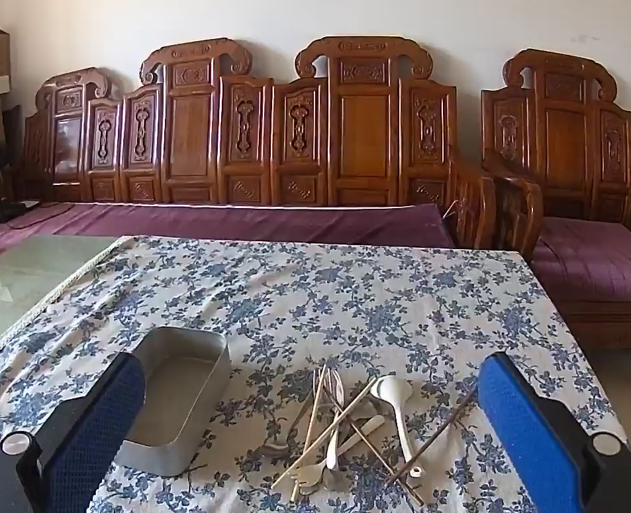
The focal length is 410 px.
The surface at (226, 93) — depth? Answer: 153 centimetres
Can you tell me whether the surface at (625, 97) or the surface at (461, 370) is closer to the camera? Answer: The surface at (461, 370)
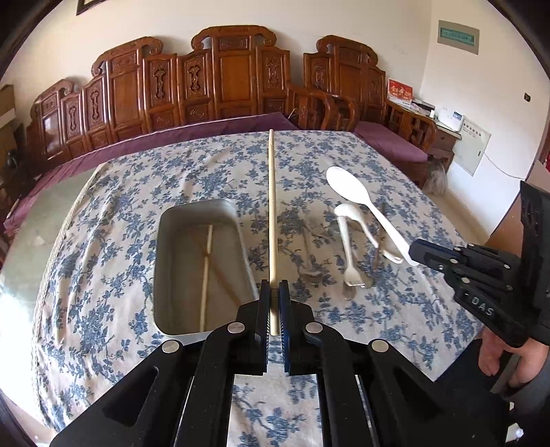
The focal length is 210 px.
The surface at (353, 233) — depth? Answer: 37 centimetres
Can you tell me whether the surface at (291, 120) or the surface at (288, 242) is closer to the camera? Answer: The surface at (288, 242)
